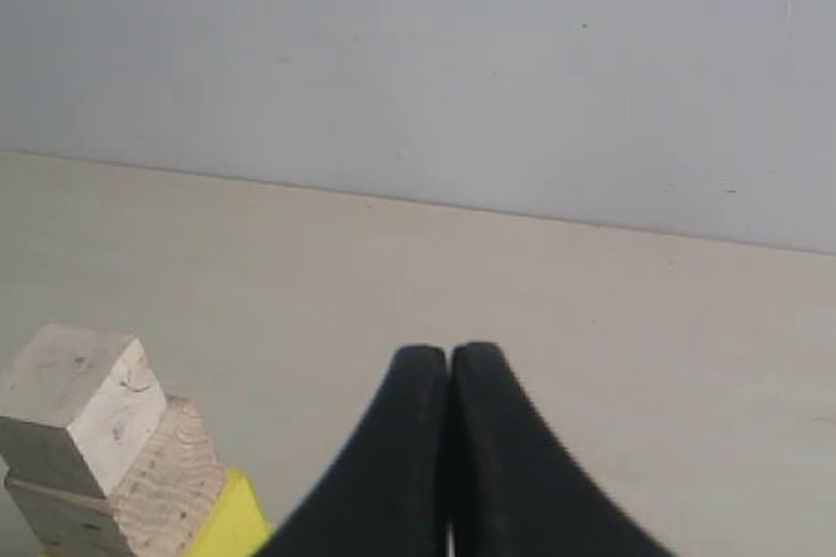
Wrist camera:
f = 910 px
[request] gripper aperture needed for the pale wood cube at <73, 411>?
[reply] From the image, the width of the pale wood cube at <73, 411> is estimated at 5.2 centimeters.
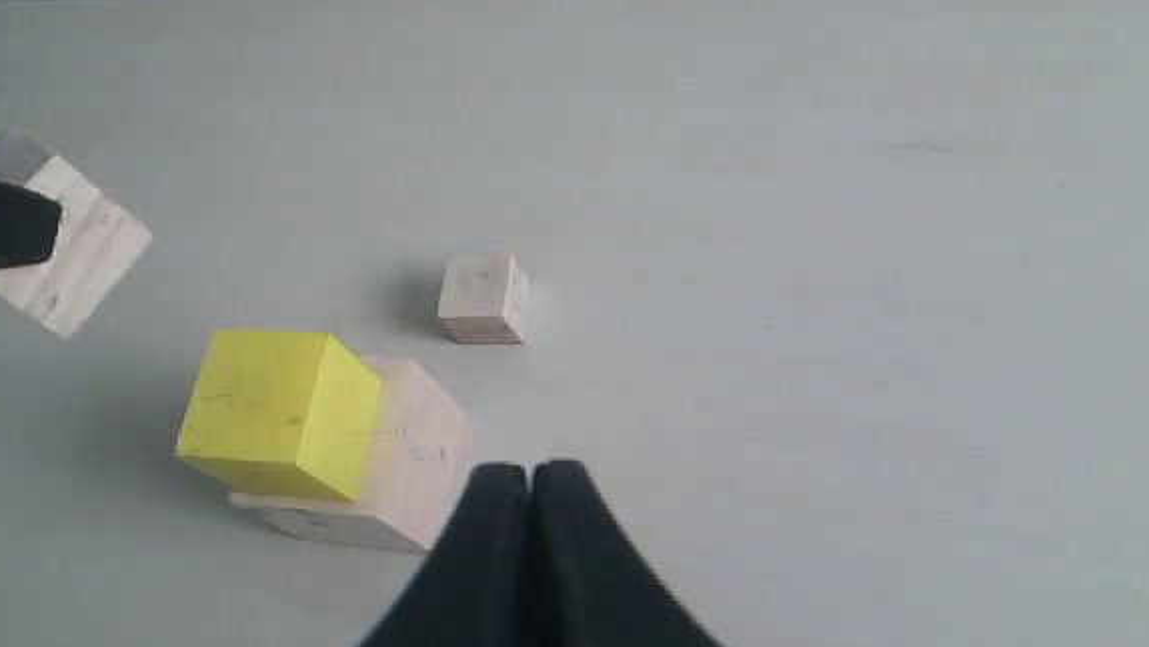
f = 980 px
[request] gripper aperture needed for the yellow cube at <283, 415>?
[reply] From the image, the width of the yellow cube at <283, 415> is estimated at 8.0 centimeters.
